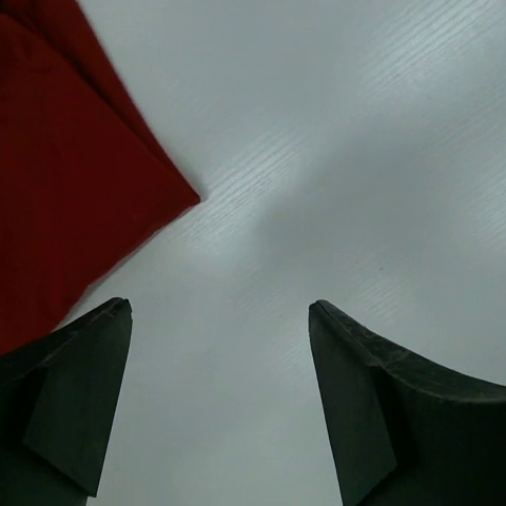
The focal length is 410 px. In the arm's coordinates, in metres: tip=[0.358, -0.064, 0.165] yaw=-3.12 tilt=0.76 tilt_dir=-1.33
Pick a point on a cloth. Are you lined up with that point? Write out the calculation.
Cloth: at (34, 174)
Spot straight below the gripper: (269, 249)
Error right in the image ~ -0.162 m
Error up in the image ~ 0.056 m
Image right, in the arm's axes = (cos(yaw), sin(yaw)) = (cos(-3.12), sin(-3.12)) = (-1.000, -0.022)
Image up, in the arm's axes = (-sin(yaw), cos(yaw)) = (0.022, -1.000)
Move = error right * image right + error up * image up = -0.162 * (-1.000, -0.022) + 0.056 * (0.022, -1.000) = (0.163, -0.052) m
New position = tip + move = (0.358, -0.064) + (0.163, -0.052) = (0.521, -0.116) m
Length of the move = sqrt(0.163**2 + (-0.052)**2) = 0.171 m
Lined up (within 0.02 m)? 0.171 >= 0.02, so no
